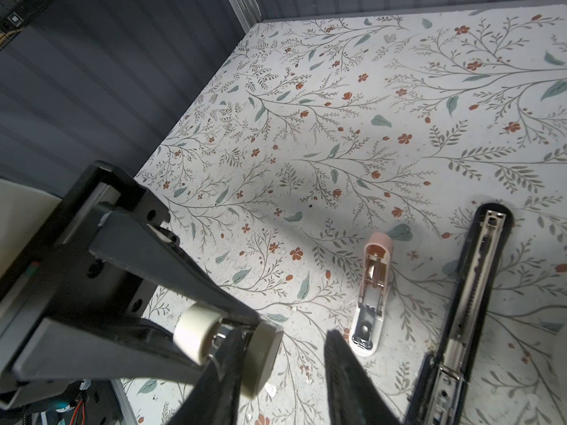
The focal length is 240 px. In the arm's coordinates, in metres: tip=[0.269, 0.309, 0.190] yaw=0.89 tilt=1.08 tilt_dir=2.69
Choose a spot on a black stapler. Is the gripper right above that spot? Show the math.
Black stapler: at (473, 290)
Spot straight below the gripper: (354, 356)
Offset right in the picture ≈ 0.110 m
Offset up in the picture ≈ 0.041 m
Picture right, in the arm's axes = (cos(yaw), sin(yaw)) = (cos(0.89), sin(0.89)) = (0.629, 0.777)
Picture up, in the arm's axes = (-sin(yaw), cos(yaw)) = (-0.777, 0.629)
Move = offset right × picture right + offset up × picture up = 0.110 × (0.629, 0.777) + 0.041 × (-0.777, 0.629) = (0.037, 0.111) m
Goal = tip + move = (0.269, 0.309) + (0.037, 0.111) = (0.306, 0.420) m
Length of the move = √(0.037² + 0.111²) = 0.117 m
Lined up (within 0.02 m)? 0.117 ≥ 0.02, so no
